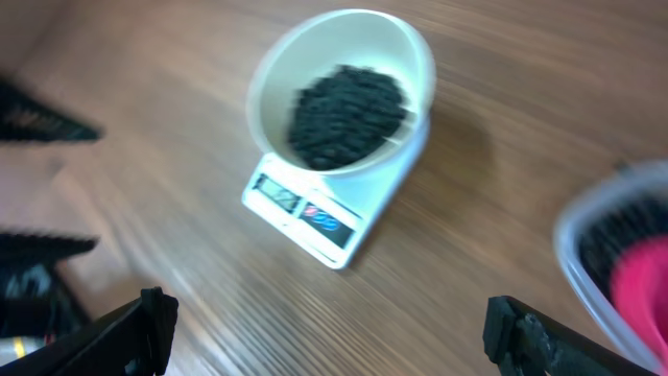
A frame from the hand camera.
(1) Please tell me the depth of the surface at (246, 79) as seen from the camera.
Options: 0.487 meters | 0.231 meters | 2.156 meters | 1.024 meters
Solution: 0.487 meters
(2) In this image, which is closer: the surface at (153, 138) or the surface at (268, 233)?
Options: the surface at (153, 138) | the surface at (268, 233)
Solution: the surface at (268, 233)
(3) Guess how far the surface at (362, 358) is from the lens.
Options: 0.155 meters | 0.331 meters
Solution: 0.331 meters
